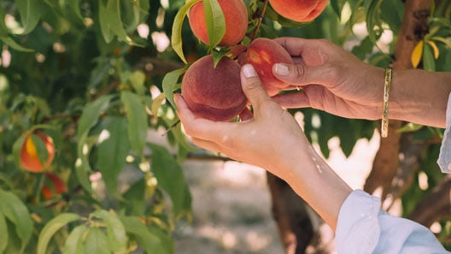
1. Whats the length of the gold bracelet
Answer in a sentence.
It's 0.3 ft long.
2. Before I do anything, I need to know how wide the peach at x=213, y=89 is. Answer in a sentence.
My estimate is 0.2 ft.
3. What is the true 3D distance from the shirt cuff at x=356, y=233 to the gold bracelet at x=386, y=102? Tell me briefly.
Somewhere around 0.9 ft.
